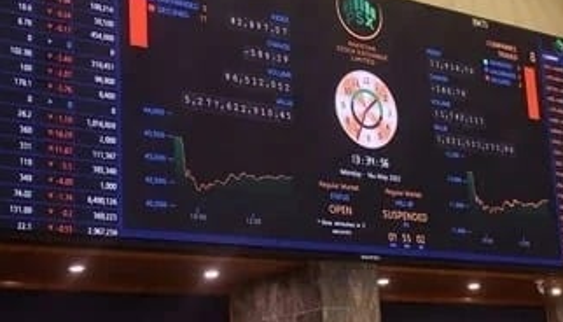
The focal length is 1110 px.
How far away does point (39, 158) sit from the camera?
18.2ft

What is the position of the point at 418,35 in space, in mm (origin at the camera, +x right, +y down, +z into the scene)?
(907, -829, 7296)

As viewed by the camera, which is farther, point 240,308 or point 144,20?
point 240,308

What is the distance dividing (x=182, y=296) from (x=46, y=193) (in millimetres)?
1928

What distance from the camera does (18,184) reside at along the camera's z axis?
18.0 feet

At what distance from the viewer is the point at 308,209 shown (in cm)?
640

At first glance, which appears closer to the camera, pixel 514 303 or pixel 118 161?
pixel 118 161

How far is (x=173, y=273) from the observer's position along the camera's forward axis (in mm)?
6690

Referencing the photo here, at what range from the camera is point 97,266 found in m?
6.36

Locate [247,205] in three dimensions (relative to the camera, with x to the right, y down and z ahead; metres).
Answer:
(-0.19, 0.25, 6.17)

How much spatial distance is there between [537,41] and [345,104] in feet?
6.46

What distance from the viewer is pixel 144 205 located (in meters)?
5.81

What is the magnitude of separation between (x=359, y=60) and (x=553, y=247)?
191 centimetres

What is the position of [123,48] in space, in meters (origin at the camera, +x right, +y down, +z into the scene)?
(-0.83, -0.59, 5.99)

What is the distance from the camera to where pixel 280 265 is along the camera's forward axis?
22.1 feet

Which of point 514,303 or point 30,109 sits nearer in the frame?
point 30,109

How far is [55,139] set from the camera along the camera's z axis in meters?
5.63

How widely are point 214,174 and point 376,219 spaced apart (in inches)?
44.5

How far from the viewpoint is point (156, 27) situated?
6.15 meters

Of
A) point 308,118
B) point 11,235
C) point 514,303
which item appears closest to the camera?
point 11,235

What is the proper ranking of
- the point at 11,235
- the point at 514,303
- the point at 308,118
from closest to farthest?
1. the point at 11,235
2. the point at 308,118
3. the point at 514,303

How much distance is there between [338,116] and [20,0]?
1965 mm

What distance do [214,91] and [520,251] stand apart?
94.9 inches
